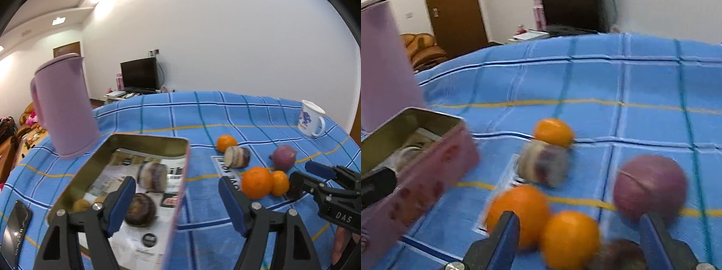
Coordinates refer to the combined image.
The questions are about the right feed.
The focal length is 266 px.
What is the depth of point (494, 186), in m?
0.23
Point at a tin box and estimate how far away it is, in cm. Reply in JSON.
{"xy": [433, 171], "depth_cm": 21.4}
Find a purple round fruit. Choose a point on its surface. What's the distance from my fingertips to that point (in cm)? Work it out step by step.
Where the fingertips would meet: pixel (580, 221), depth ≈ 12.9 cm
Purple round fruit: pixel (651, 189), depth ≈ 14.8 cm
Ahead = object depth − fingertip depth = 14.8 − 12.9 = 1.9 cm
Right of the fingertips ≈ 4.1 cm
Down from the fingertips ≈ -1.4 cm
Distance = √(ahead² + right² + down²) = √(1.9² + 4.1² + (-1.4)²) = 4.7 cm
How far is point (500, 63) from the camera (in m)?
0.40
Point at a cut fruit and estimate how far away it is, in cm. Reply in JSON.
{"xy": [543, 165], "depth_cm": 20.3}
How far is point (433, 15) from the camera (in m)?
3.34
